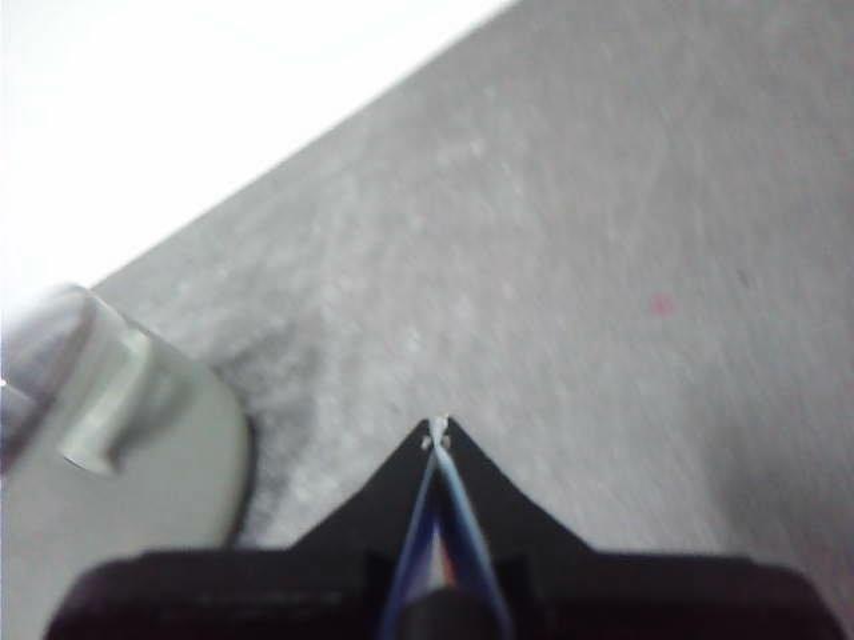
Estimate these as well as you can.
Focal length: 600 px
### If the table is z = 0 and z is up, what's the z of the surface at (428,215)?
It's 0 cm up.

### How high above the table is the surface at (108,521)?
Its height is 8 cm.

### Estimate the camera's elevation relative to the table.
It's 22 cm up.

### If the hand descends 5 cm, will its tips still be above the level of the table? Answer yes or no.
Yes.

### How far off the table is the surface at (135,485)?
Its height is 8 cm.

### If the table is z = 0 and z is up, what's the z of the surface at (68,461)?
It's 12 cm up.

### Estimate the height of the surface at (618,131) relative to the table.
Its height is 0 cm.

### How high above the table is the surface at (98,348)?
It's 13 cm up.

